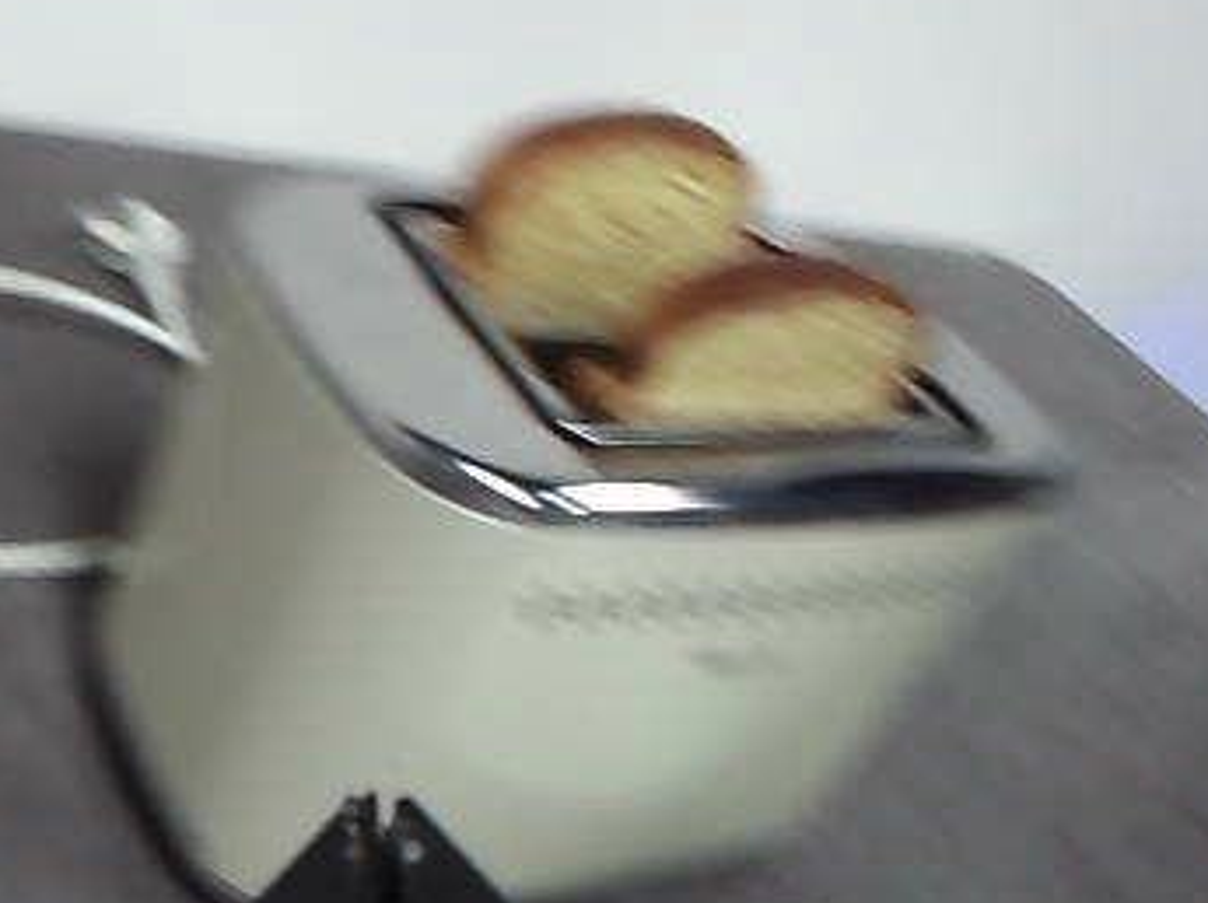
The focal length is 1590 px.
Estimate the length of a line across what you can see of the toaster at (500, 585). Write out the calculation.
Physical span: about 24.5 cm
Edges: (138, 497), (907, 684)
Apparent span = sqrt((907 - 138)^2 + (684 - 497)^2) = 791 px
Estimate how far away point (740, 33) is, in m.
0.98
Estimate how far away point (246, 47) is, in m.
0.87
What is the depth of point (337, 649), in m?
0.40
